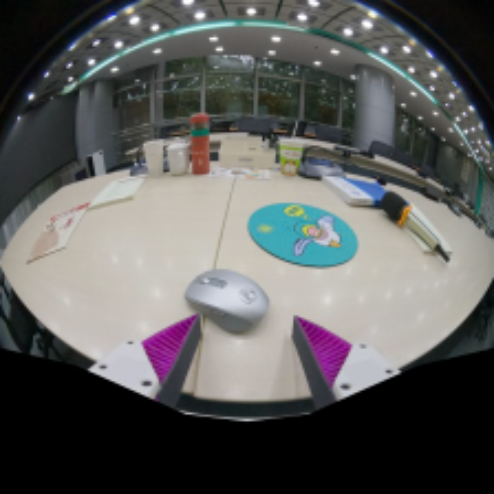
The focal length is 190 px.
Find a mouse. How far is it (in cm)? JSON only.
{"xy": [234, 301], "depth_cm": 18.9}
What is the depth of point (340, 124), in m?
4.266
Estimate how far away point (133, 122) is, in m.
3.669
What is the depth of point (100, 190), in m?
0.577
